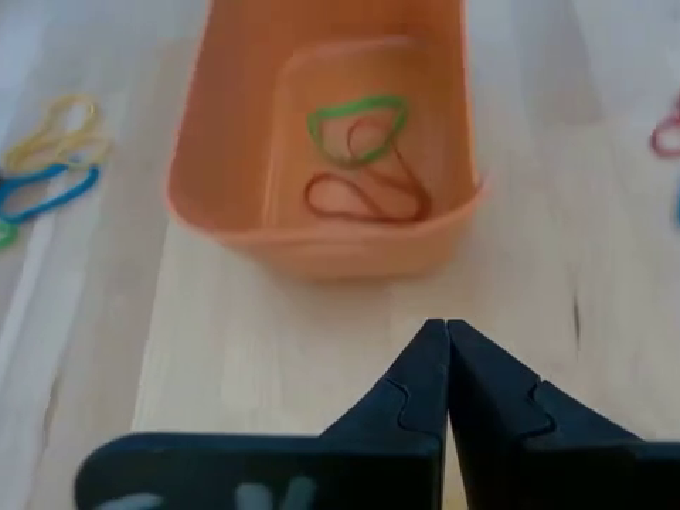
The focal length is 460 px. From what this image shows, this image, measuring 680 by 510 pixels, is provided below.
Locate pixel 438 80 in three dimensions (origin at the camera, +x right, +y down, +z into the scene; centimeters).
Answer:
(6.6, -11.7, 30.2)

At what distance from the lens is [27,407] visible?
10.56 inches

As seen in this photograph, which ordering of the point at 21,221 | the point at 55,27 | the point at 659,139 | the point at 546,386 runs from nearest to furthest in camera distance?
the point at 546,386, the point at 659,139, the point at 21,221, the point at 55,27

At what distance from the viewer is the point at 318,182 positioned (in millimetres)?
288

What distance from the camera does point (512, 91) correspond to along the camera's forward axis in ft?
0.960

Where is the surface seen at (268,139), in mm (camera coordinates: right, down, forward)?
(-45, -75, 304)

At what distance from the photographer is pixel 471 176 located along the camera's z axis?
0.214 m

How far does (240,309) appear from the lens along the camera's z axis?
0.876ft

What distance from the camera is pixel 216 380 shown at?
0.252 metres

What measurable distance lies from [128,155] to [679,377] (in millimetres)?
359

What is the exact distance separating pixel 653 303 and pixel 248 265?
0.223m

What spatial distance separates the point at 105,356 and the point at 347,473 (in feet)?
0.900

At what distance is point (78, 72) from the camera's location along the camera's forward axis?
14.99 inches

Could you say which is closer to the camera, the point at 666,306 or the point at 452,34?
the point at 666,306

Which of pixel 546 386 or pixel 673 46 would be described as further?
pixel 673 46

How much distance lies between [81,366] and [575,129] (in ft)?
1.061

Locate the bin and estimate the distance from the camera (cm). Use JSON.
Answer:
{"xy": [327, 242], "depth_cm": 20.4}

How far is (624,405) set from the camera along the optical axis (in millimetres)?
204
